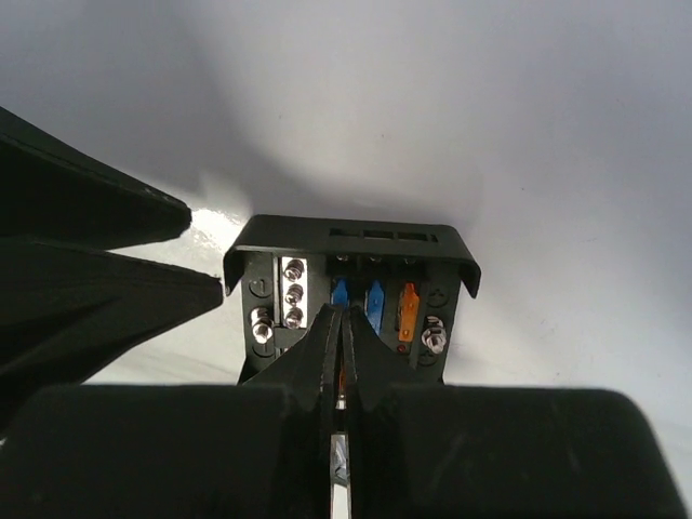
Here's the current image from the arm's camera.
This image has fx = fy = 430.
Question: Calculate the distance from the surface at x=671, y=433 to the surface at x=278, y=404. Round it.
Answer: Approximately 0.26 m

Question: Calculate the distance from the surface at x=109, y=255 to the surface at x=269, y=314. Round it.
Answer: Approximately 0.06 m

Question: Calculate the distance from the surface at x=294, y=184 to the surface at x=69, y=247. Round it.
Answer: Approximately 0.08 m

